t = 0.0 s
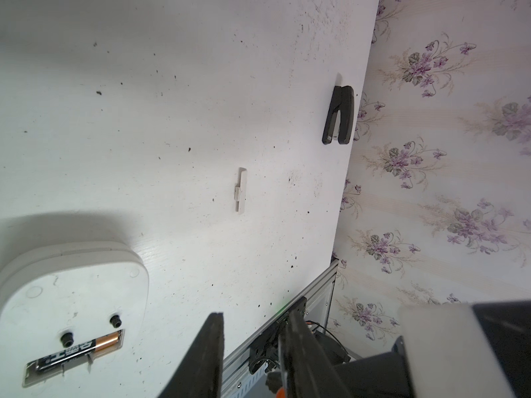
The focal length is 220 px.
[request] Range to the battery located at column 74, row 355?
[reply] Roughly 15.7 centimeters.
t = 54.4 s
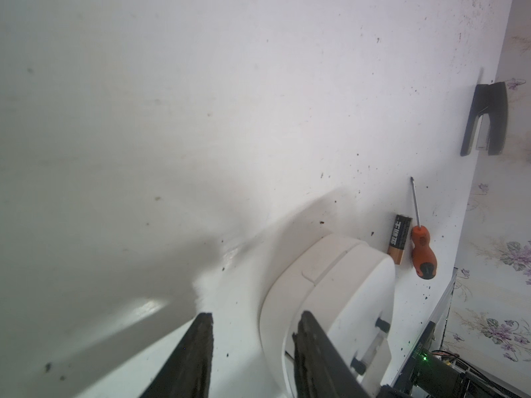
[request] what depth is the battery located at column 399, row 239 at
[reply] Roughly 23.8 centimeters.
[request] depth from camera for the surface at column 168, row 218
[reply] About 8.2 centimeters.
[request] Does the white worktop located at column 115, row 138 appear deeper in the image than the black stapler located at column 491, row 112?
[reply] no
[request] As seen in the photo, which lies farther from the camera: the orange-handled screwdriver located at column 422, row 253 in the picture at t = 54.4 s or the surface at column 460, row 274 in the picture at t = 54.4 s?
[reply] The more distant is the surface at column 460, row 274 in the picture at t = 54.4 s.
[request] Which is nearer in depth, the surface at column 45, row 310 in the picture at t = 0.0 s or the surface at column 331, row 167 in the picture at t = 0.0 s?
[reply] It's the surface at column 45, row 310 in the picture at t = 0.0 s.
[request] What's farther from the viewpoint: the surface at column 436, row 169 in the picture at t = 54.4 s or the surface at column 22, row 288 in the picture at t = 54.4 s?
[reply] It would be the surface at column 436, row 169 in the picture at t = 54.4 s.
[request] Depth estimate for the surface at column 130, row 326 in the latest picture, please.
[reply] That's 8.2 centimeters.
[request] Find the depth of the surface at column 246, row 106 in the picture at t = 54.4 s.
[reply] It's 9.4 centimeters away.
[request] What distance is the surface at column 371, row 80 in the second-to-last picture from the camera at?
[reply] About 62.3 centimeters from the camera.
